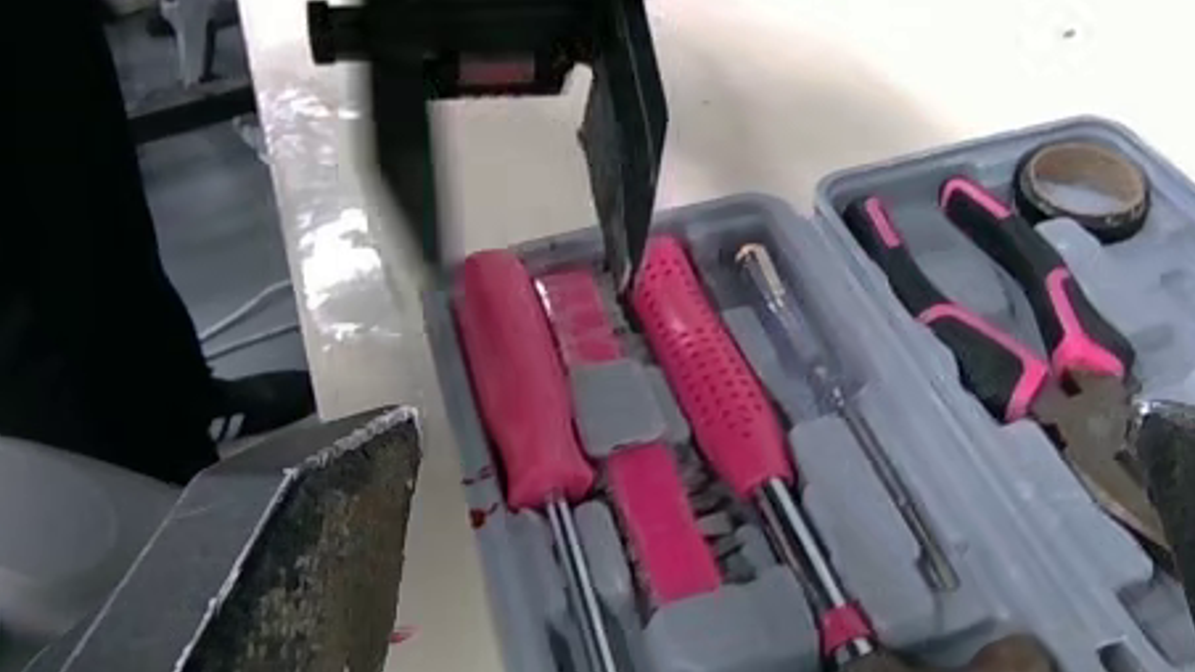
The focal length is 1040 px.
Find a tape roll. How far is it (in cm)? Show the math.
Location: (1085, 183)
Endpoints: (1020, 168), (1148, 209)
Size in the image = √((1148 − 1020)² + (209 − 168)²) = 134 px
Real size ≈ 4.2 cm
Distance from the camera = focal length × real size / size in the image = 1040 × 4.2 / 134 = 32.6 cm
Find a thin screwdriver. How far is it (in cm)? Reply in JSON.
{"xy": [786, 324], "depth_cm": 30.2}
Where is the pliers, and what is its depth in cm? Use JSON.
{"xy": [1074, 390], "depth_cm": 27.7}
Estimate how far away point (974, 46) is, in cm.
43.0
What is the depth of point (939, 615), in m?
0.233
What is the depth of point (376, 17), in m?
0.236
